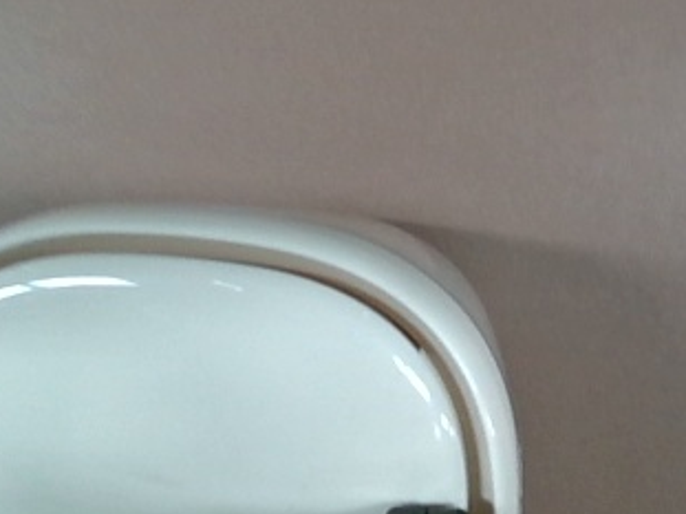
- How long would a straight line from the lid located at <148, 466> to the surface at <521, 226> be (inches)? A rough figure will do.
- 6 inches
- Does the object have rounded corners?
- Yes, it's rounded.
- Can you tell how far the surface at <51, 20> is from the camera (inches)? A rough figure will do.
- 12 inches
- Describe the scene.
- A glossy, pale object with rounded corners and a raised rim fills the lower left of the view. It sits against a plain brownish surface, with a soft shadow to its right. A small dark shape shows at the bottom edge of the image.
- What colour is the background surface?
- Dull pinkish brown
